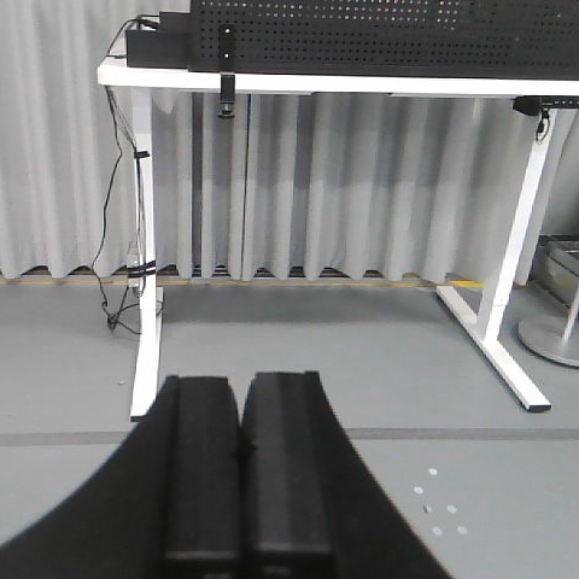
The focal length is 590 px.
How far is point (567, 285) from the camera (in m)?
2.092
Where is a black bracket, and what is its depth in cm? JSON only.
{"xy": [226, 30], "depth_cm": 116.3}
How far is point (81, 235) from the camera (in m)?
2.115
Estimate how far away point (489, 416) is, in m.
1.559
